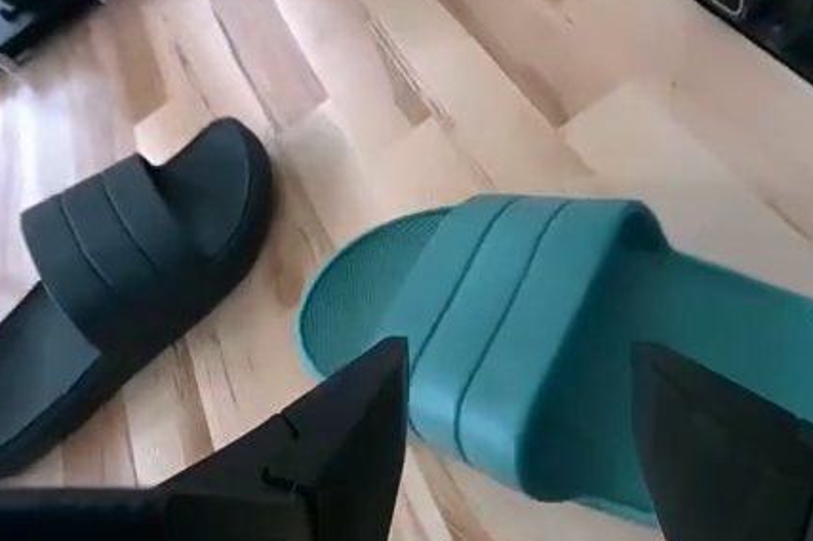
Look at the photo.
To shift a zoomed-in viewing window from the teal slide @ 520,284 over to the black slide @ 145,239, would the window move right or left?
left

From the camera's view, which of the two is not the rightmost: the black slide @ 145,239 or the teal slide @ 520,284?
the black slide

